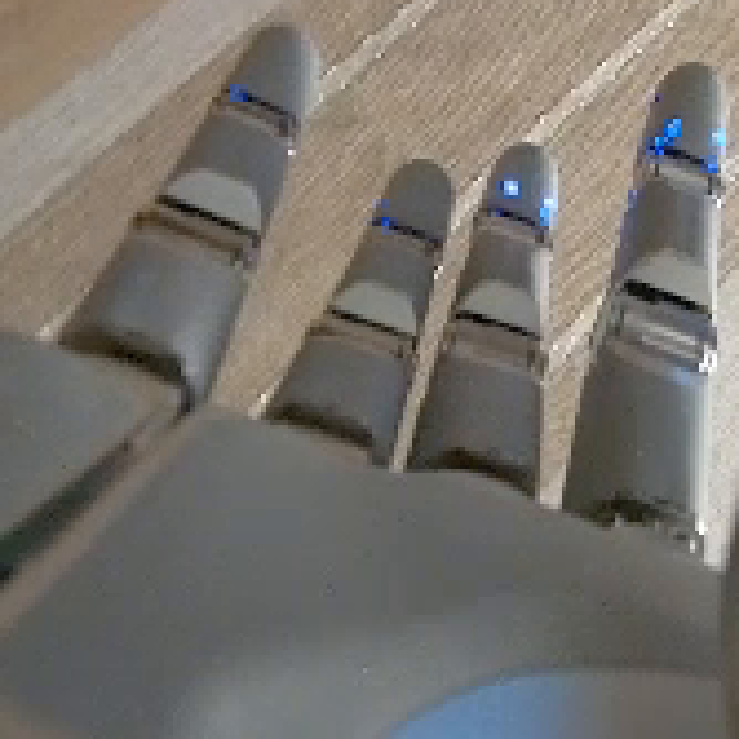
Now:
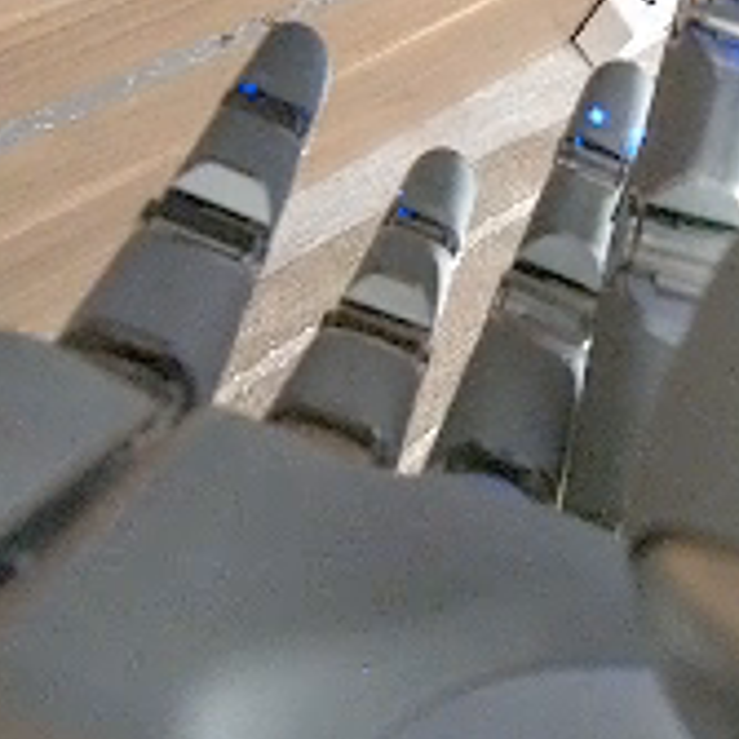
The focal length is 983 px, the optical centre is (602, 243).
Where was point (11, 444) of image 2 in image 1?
on the gripper
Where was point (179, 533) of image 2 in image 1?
on the gripper
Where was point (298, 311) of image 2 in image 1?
out of view
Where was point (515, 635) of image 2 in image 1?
on the gripper
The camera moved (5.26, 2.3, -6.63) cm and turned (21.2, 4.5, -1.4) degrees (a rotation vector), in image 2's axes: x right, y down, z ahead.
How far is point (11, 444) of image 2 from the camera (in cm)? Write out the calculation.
In image 1: it moves with the camera, so can't triangulate
Depth ≈ 6.6 cm
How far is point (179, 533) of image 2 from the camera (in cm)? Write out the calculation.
In image 1: it moves with the camera, so can't triangulate
Depth ≈ 6.3 cm
